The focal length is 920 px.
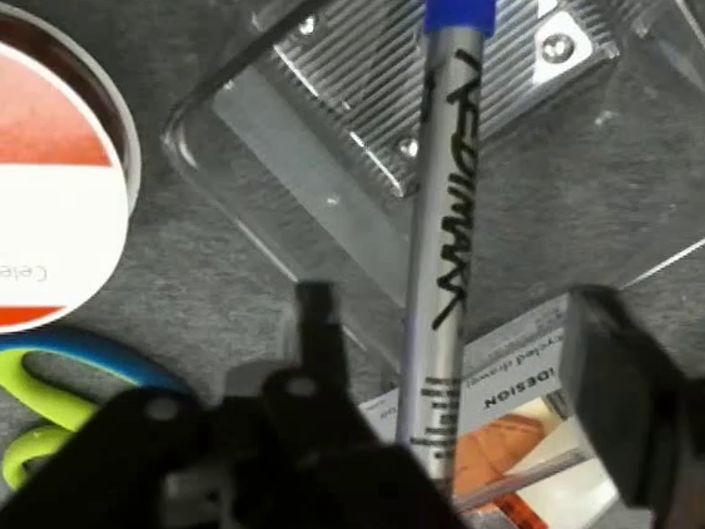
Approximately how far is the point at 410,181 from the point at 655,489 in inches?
6.30

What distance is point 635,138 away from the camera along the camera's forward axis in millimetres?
285

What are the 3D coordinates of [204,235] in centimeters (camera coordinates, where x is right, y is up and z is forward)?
(-4.8, 1.0, 29.5)

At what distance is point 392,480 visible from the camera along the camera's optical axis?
99 millimetres

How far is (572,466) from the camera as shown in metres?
0.297

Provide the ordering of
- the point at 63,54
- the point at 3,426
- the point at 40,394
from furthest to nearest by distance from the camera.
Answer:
1. the point at 3,426
2. the point at 40,394
3. the point at 63,54

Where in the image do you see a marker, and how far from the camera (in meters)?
[450,181], 0.211 meters

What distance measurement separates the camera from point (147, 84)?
26.3 cm

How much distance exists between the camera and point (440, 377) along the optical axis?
8.51 inches

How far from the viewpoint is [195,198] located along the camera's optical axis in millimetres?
287

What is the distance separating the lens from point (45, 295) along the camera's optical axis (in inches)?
10.77

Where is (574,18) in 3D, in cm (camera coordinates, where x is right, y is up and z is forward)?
(6.2, 6.9, 26.1)

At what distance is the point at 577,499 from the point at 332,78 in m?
0.157

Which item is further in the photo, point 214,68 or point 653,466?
point 214,68

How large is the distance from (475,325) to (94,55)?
15.6cm

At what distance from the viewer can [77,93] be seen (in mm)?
237

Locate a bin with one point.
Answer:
[361,80]

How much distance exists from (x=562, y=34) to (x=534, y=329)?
97mm

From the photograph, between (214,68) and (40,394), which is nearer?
(214,68)
